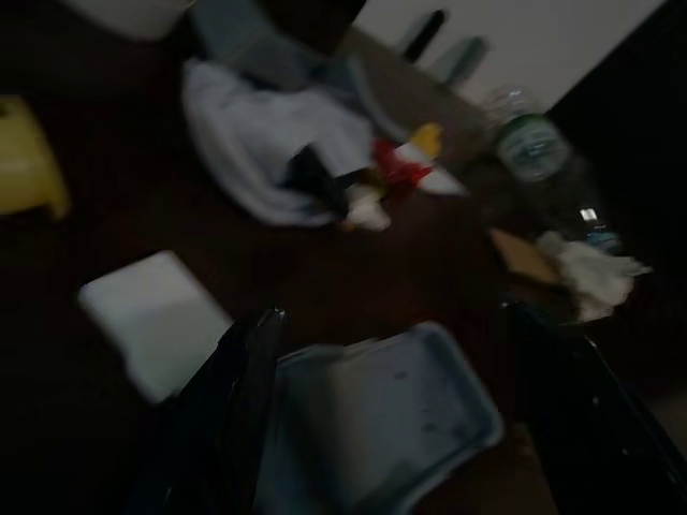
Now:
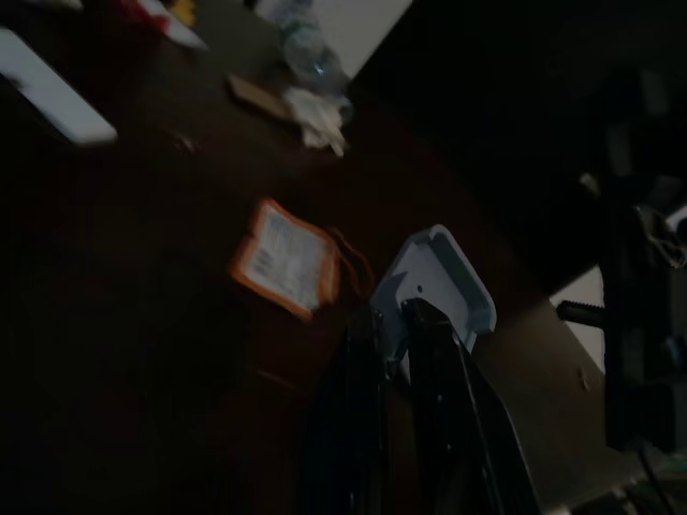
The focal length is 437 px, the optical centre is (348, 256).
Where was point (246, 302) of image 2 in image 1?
out of view
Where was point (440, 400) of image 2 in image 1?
on the gripper
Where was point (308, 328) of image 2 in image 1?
out of view
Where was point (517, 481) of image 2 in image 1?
on the gripper
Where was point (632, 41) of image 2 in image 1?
out of view
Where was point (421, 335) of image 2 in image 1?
on the gripper
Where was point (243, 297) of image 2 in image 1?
out of view
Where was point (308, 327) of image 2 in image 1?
out of view
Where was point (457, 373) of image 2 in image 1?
on the gripper
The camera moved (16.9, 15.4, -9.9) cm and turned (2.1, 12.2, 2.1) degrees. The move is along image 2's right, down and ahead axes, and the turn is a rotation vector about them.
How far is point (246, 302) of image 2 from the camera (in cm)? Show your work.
Match in image 1: out of view, so can't triangulate
Estimated depth ≈ 25.4 cm
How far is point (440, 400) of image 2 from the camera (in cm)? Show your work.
Match in image 1: it moves with the camera, so can't triangulate
Estimated depth ≈ 7.2 cm
